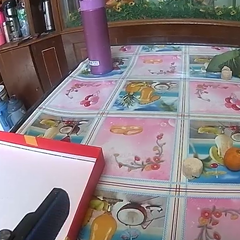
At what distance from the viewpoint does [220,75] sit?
0.458m

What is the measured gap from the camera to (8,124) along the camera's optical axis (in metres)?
1.598

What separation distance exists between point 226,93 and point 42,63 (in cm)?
138.3

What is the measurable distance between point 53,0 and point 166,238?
1.558 meters

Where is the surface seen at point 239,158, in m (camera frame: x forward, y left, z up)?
(0.224, -0.144, -0.047)

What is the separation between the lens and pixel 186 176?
0.241m

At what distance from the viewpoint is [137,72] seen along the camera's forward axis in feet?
1.716

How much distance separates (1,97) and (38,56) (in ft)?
1.883

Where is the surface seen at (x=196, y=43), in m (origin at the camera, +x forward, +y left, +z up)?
(1.216, -0.469, 0.496)

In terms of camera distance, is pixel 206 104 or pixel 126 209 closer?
pixel 126 209

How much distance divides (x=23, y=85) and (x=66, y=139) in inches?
57.07

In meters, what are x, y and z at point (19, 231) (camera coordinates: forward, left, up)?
(0.072, 0.044, -0.045)

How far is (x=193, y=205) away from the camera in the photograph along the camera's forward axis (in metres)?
0.210

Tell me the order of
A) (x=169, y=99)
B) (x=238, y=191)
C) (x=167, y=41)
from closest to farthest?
1. (x=238, y=191)
2. (x=169, y=99)
3. (x=167, y=41)

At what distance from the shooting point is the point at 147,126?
338 mm

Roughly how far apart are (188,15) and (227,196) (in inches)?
50.51

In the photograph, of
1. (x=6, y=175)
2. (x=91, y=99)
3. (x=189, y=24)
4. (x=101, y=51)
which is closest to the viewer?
(x=6, y=175)

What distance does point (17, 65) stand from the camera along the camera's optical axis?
1.467 meters

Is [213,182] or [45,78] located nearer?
[213,182]

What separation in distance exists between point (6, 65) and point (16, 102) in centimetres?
31.4

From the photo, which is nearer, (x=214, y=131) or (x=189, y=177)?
(x=189, y=177)

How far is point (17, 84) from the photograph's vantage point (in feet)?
5.188

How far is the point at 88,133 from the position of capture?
349 mm
